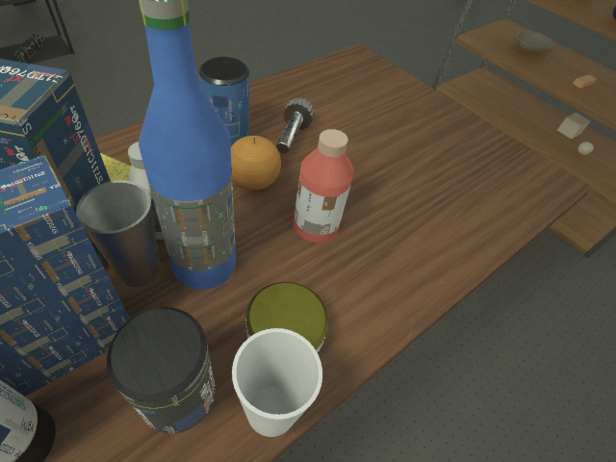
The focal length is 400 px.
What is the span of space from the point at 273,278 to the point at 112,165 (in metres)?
0.260

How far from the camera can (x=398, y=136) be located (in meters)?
0.671

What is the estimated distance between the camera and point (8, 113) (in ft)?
0.945

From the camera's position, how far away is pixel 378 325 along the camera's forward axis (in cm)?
45.3

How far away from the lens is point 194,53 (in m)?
1.934

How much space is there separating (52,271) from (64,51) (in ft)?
6.627

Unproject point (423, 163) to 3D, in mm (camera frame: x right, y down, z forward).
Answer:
(178, -105, 636)

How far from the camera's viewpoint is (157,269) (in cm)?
45.0

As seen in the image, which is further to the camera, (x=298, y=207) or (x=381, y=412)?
(x=381, y=412)

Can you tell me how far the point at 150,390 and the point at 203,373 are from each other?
1.67 inches

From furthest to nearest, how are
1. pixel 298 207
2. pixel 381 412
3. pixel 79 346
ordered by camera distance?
pixel 381 412 > pixel 298 207 > pixel 79 346

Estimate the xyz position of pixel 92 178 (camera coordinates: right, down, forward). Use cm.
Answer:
(-22.1, -5.4, 39.7)

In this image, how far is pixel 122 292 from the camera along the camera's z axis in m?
0.440

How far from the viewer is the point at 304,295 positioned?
0.425 metres

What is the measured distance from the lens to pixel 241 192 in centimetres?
55.5

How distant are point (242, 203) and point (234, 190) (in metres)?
0.028

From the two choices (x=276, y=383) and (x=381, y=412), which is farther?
(x=381, y=412)
